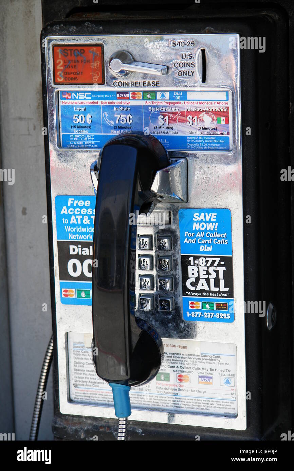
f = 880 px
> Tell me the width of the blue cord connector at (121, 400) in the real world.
14 millimetres
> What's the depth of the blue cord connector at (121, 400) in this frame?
744 millimetres
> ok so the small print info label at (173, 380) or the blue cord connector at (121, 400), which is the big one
the small print info label
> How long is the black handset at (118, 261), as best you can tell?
233 millimetres
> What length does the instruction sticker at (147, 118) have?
143 millimetres
